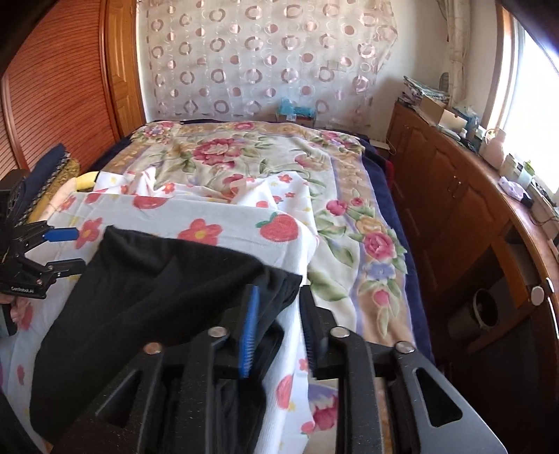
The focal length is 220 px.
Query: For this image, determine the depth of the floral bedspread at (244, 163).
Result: 86.7 cm
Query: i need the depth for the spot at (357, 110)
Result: 151.9 cm
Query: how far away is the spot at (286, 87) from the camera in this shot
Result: 148.6 cm
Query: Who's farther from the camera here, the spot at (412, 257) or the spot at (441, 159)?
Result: the spot at (441, 159)
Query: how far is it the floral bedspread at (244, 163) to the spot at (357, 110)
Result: 128.9 cm
